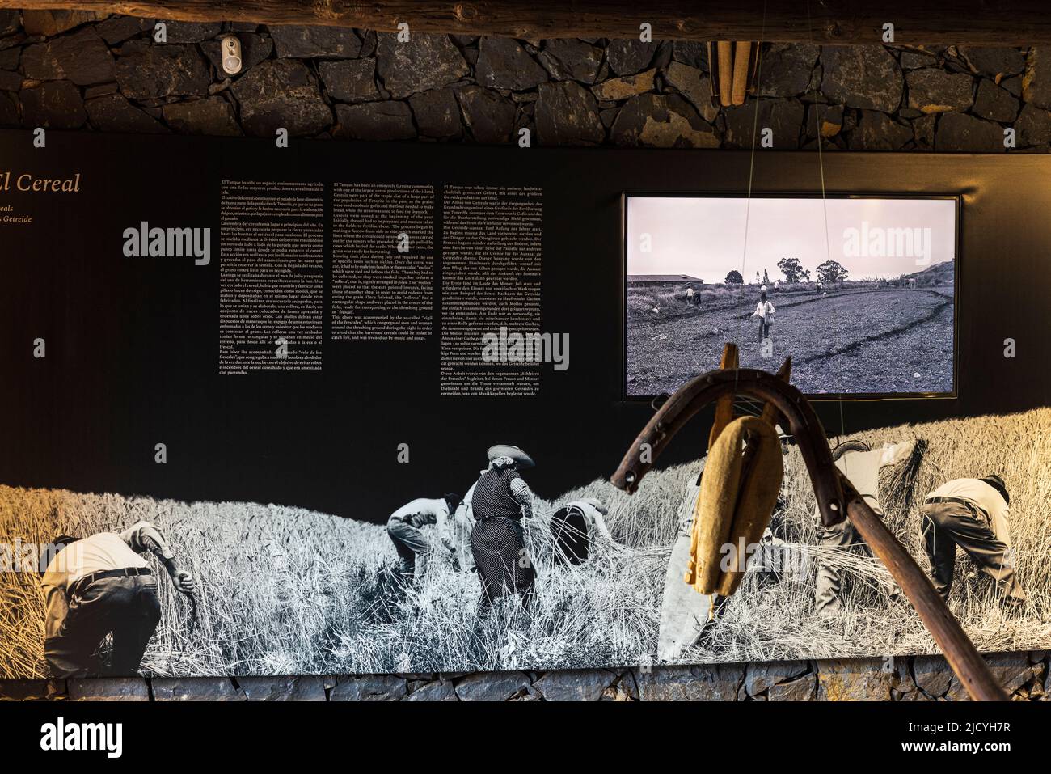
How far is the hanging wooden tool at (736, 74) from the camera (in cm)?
371.5
